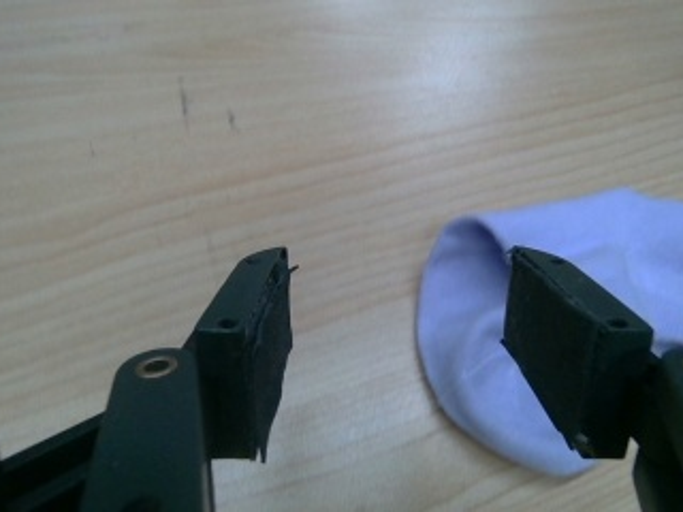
1. I'm trying to figure out how much farther back the point at (x=235, y=58) is than the point at (x=630, y=425). Any idea? Use m. Leave out the unit.
0.178
2. I'm trying to figure out how much farther back the point at (x=11, y=436) is than the point at (x=639, y=406). Any idea? Use m. Leave out the unit.
0.072
3. Compute the depth of the point at (x=203, y=126) in camera coordinates. Use m. Leave out the unit.
0.220
4. Let me know the depth of the point at (x=124, y=86). Use m. Leave out the unit.
0.234
5. Depth estimate for the point at (x=58, y=109), please. Use m. Leave out the unit.
0.222
